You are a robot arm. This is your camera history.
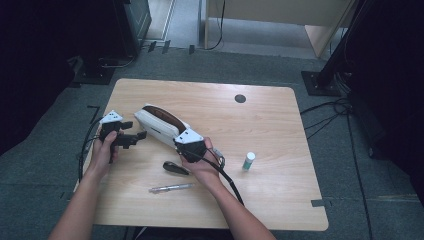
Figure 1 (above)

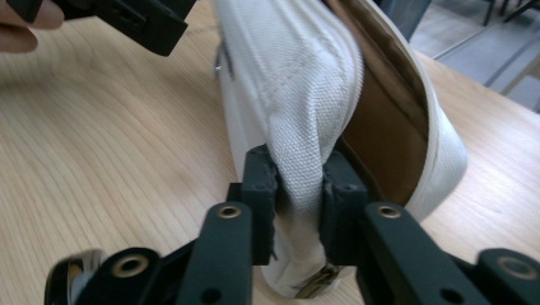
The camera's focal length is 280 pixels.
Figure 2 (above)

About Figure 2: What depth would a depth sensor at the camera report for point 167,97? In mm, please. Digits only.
232
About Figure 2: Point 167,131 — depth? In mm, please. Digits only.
207
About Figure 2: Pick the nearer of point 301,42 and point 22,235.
point 301,42
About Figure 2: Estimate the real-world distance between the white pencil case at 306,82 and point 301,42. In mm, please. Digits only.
16
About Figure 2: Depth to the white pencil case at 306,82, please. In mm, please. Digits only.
90
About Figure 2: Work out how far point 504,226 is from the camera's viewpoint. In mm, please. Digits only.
196
